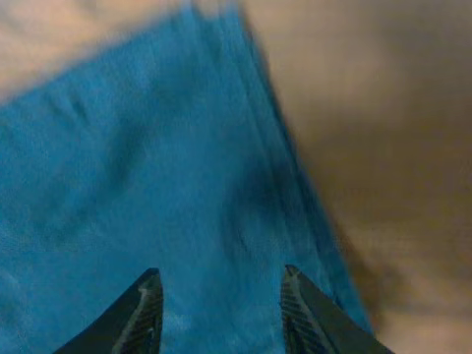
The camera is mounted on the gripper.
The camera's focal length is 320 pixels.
> Please say distance from gripper finger tip until the cloth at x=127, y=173. Give it in centimetres.
~12.5 cm
